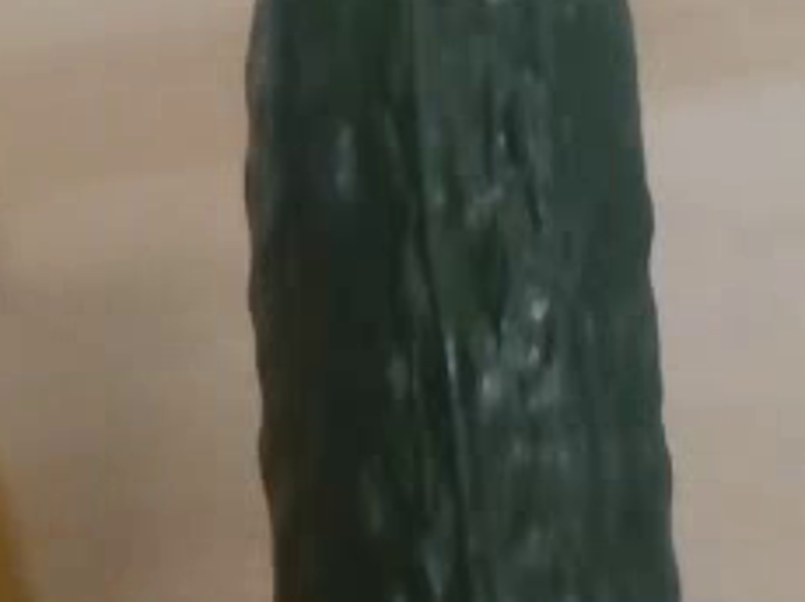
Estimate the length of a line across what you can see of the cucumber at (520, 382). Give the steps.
Real span ≈ 3.2 cm
Endpoints: (265, 406), (658, 370)
Apparent span = √((658 - 265)² + (406 - 370)²) = 395 px
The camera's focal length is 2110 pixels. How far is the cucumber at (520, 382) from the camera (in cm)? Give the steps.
Distance from the camera = focal length · real span / apparent span = 2110 · 3.2 / 395 = 17.1 cm
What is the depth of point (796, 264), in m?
0.366
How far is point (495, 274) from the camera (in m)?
0.162
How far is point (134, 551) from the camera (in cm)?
36.9
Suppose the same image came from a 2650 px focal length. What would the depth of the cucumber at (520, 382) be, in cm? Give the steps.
Distance from the camera = focal length · real span / apparent span = 2650 · 3.2 / 395 = 21.5 cm
